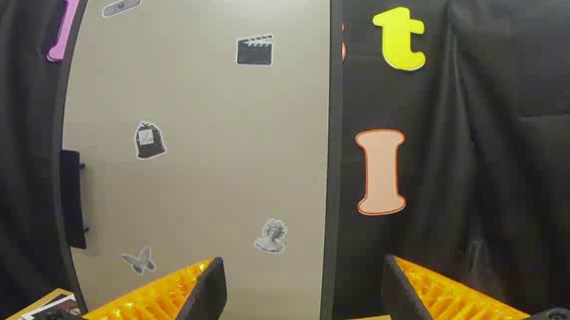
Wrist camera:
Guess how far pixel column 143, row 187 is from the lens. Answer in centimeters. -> 36
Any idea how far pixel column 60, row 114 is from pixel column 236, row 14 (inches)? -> 10
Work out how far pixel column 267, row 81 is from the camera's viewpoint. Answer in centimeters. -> 36
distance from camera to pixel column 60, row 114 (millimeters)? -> 330
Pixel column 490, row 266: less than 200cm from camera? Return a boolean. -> True
